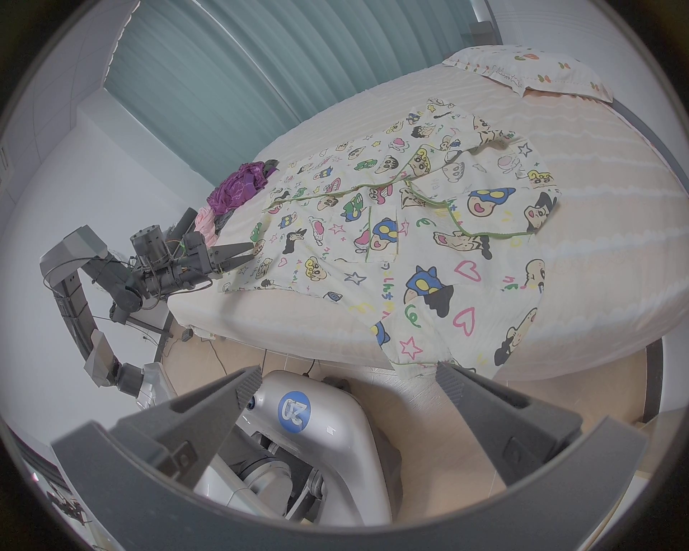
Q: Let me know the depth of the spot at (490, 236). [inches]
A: 6.0 in
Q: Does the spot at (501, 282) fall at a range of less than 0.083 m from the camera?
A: no
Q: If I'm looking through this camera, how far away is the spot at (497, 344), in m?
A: 0.123 m
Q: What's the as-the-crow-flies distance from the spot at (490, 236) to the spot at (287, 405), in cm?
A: 48.0 cm
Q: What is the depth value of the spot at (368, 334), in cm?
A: 20.1 cm
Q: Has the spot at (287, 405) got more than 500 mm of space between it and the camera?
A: no
